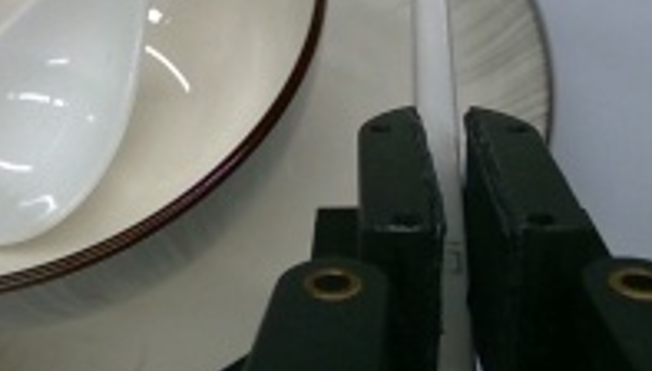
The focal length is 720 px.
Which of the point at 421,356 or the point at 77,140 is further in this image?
the point at 77,140

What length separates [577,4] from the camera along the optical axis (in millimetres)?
213

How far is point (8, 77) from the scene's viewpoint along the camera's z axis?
158 mm

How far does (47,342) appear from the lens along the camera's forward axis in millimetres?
159

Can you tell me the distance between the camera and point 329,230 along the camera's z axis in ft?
0.294

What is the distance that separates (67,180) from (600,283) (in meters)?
0.117

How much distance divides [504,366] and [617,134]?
135 millimetres

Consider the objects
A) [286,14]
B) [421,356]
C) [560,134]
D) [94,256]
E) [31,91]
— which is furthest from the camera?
[560,134]

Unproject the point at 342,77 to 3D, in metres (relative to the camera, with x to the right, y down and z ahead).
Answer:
(0.005, -0.029, 0.194)

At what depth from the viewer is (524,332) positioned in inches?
3.07

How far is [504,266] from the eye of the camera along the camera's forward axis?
0.257 feet

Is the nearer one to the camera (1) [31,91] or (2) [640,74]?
(1) [31,91]

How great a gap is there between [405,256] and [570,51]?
0.151m

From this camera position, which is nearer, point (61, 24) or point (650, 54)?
point (61, 24)

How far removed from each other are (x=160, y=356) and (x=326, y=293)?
102 mm

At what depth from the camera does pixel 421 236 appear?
3.03 inches

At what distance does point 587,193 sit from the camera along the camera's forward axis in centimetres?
18.8

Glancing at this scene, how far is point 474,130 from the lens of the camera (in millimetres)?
99

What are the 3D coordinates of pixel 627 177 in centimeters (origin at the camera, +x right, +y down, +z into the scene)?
(8.2, -0.2, 19.0)

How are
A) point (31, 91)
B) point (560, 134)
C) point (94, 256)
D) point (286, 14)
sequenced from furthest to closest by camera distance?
point (560, 134) → point (31, 91) → point (286, 14) → point (94, 256)

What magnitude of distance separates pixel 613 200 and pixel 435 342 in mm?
125

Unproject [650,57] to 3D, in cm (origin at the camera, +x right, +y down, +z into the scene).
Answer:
(9.7, -3.8, 20.6)

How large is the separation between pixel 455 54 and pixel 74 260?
0.395 ft
